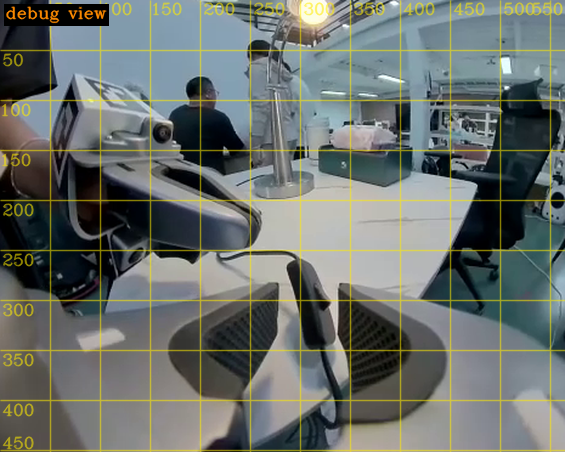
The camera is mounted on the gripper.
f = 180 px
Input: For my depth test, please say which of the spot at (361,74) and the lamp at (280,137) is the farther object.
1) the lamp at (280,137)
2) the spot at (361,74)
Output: 2
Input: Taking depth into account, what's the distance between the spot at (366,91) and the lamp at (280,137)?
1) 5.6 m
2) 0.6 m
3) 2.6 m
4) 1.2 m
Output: 1
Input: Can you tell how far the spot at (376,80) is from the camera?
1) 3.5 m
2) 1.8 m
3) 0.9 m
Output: 1
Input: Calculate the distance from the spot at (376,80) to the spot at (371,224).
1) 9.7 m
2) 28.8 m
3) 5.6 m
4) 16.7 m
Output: 3
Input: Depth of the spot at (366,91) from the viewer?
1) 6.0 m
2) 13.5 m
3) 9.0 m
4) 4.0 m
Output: 4
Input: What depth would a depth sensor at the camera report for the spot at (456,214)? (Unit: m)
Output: 0.2 m
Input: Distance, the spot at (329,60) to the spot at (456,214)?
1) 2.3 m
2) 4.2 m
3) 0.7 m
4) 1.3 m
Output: 2
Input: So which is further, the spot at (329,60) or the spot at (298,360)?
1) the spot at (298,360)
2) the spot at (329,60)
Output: 2
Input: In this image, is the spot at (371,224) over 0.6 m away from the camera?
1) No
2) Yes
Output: 1
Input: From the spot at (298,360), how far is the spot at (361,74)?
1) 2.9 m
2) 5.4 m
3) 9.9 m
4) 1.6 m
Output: 2
